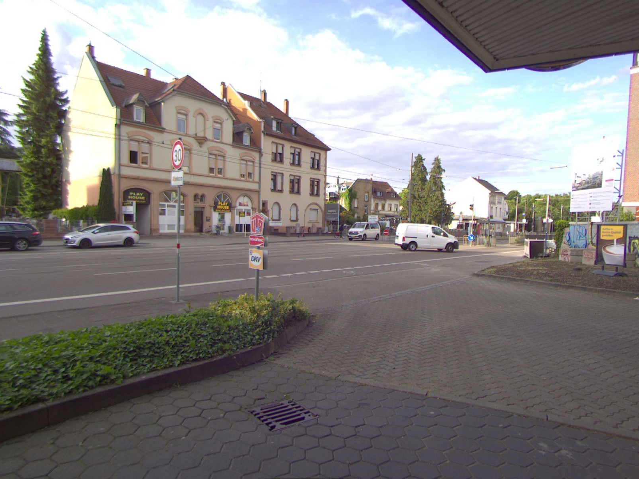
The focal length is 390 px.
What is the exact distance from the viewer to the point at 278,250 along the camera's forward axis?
22.0 metres

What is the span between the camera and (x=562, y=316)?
7.14 m

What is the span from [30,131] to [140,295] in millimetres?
38982

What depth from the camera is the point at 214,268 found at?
14028mm

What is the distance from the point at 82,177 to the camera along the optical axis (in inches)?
1415

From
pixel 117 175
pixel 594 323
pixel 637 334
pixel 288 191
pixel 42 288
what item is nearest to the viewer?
pixel 637 334

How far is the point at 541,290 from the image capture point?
10.0 meters

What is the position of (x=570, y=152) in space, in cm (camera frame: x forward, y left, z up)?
(1951, -1221, 407)

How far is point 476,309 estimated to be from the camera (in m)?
8.02

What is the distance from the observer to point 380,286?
11186 millimetres

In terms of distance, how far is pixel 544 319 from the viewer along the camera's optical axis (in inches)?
272

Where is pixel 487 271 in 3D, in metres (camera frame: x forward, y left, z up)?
(13.54, -5.69, -1.04)

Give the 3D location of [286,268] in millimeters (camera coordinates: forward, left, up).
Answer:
(14631, 1232, -1044)

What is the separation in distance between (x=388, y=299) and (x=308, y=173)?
4331 centimetres

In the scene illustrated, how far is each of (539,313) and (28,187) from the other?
45.3 m

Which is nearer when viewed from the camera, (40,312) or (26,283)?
(40,312)

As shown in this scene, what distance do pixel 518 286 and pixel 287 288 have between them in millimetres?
6302

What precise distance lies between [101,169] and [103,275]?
23521 mm

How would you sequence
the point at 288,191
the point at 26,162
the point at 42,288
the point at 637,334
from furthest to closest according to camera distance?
the point at 288,191, the point at 26,162, the point at 42,288, the point at 637,334

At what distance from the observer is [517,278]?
1210cm

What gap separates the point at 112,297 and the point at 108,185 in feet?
86.4

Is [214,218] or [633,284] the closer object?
[633,284]

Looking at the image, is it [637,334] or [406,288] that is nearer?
[637,334]
